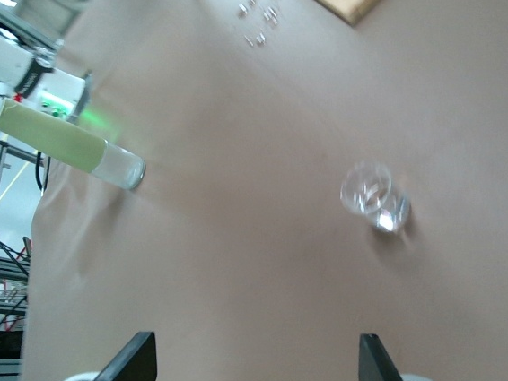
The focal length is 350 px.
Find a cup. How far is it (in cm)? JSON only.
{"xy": [370, 195], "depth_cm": 36.6}
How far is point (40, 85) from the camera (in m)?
0.999
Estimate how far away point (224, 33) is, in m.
0.681
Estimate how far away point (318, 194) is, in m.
0.411
